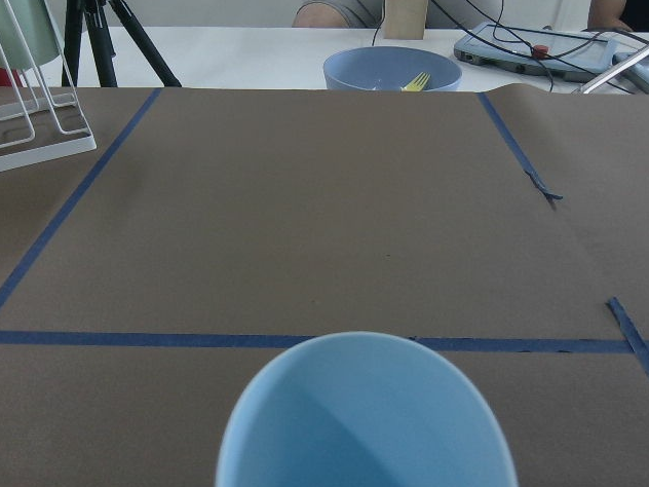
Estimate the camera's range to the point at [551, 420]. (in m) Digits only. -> 0.248
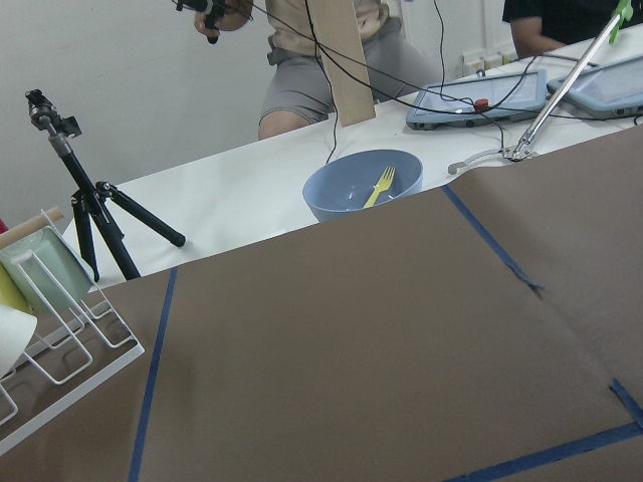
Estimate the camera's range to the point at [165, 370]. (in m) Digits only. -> 0.503
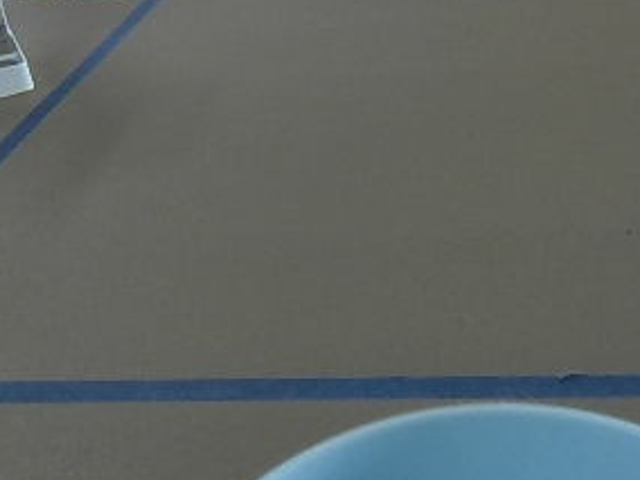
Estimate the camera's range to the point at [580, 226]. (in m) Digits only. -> 0.352
